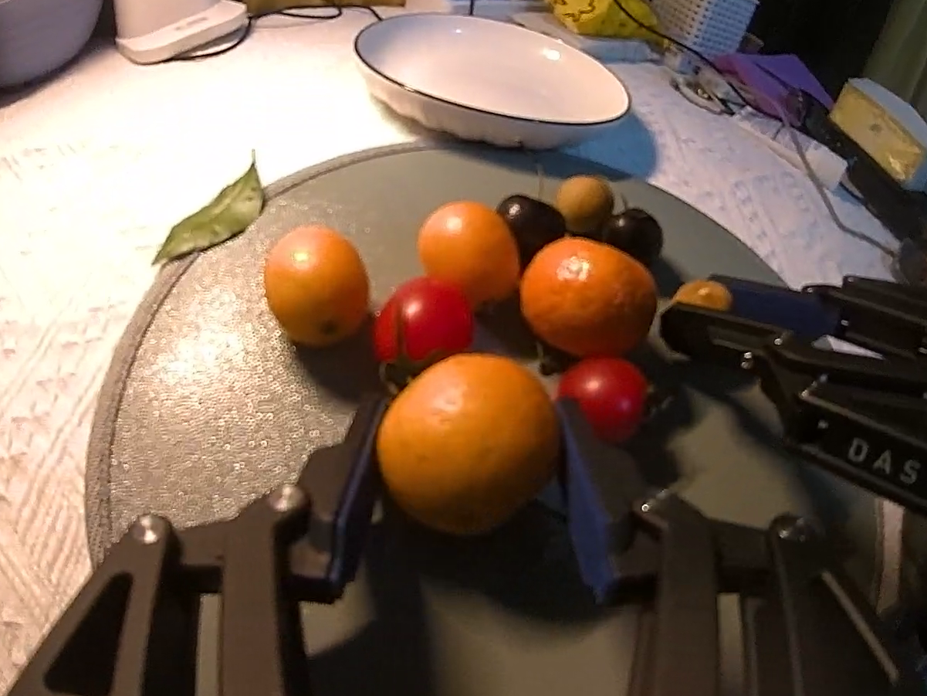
Operator: Tell me if the brown longan is up or down from the white bowl at x=493, y=72 in this photo.
Robot: Down
Operator: To put the brown longan where the green leaf is, should it go right or left in the photo?
Robot: Left
Operator: Imagine someone sliding the green leaf over to the large orange at x=586, y=297. Right or left, in the image?
Robot: Right
Operator: Consider the white bowl at x=493, y=72. Is the brown longan to its right or its left in the image?
Robot: Right
Operator: I need to know whether the large orange at x=586, y=297 is narrow enough for fingers that open to 2.7 in. Is it? True or false?
Robot: True
Operator: Against the large orange at x=586, y=297, is the white bowl at x=493, y=72 down or up in the picture?
Robot: Up
